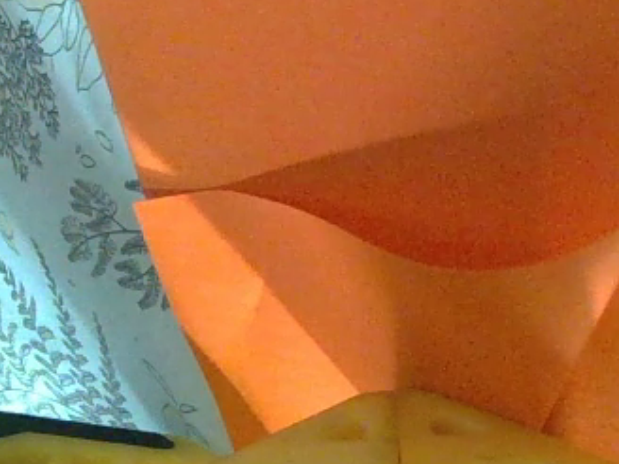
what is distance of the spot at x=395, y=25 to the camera Maybe 72 millimeters.
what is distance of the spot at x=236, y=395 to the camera Maybe 128 millimeters.
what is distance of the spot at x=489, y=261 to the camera Maybe 75 millimeters.
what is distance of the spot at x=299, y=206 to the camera Maybe 95 millimeters.
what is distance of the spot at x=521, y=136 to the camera Maybe 66 millimeters.
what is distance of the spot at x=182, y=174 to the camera Maybe 115 millimeters.
